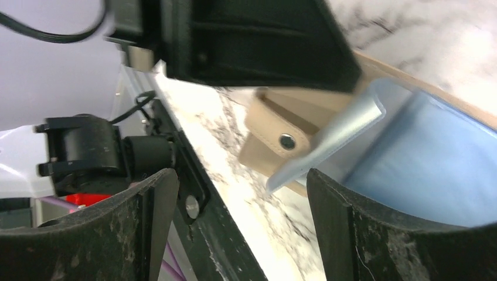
Q: Give me the range from the camera to the tan bifold card holder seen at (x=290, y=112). Answer in millimeters. Number only.
A: 143
Q: Left/right offset of the tan bifold card holder with respect to the end effector in millimeters?
A: 28 right
